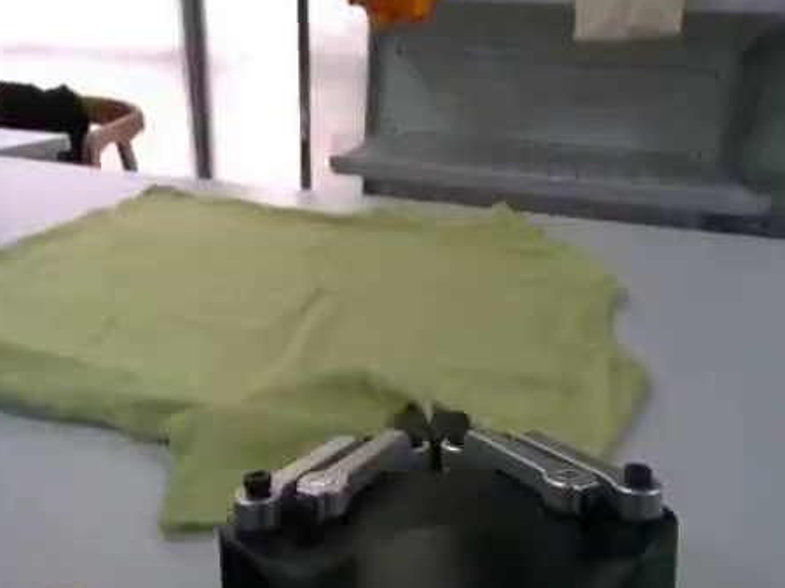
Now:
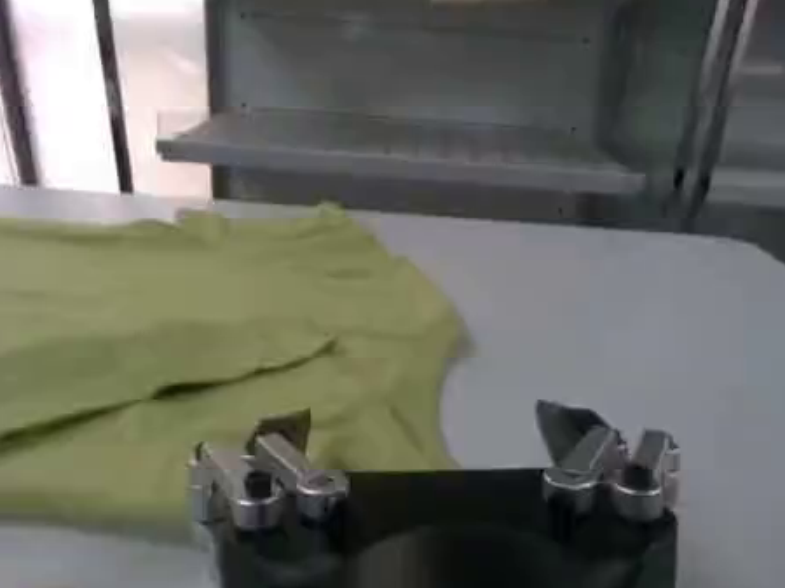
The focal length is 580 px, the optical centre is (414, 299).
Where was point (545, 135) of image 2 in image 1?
[671, 160]
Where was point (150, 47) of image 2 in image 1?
[322, 81]
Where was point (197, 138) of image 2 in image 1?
[361, 155]
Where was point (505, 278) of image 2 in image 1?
[650, 264]
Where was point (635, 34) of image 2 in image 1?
[767, 66]
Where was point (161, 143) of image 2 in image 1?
[333, 159]
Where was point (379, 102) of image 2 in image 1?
[515, 127]
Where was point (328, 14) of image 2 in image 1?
[476, 51]
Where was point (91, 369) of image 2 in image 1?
[385, 293]
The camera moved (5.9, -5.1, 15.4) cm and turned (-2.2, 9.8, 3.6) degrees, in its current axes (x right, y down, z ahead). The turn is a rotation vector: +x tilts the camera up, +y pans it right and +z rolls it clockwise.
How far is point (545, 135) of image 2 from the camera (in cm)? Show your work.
Same point in image 1: (671, 160)
Lens distortion: small
Corrected for the turn = (671, 160) rotated by (2.2, -9.8, -3.6) degrees = (552, 133)
Parallax in x = 552 - 545 = 7 px, too small to triangulate
Depth by eye ≈ 132.0 cm
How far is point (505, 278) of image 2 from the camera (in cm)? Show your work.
Same point in image 1: (650, 264)
Lens distortion: small
Corrected for the turn = (650, 264) rotated by (2.2, -9.8, -3.6) degrees = (538, 233)
Parallax in y = 233 - 278 = -45 px
Pixels from centre = 233 - 299 = -66 px
Depth = (focal length * move down - pixels from centre * move ahead) / parallax = (580 * (-5.1) - (-66) * 15.4) / (-45) = (-2958 - (-1016.4)) / (-45) = -1941.6 / (-45) = 43.1 cm
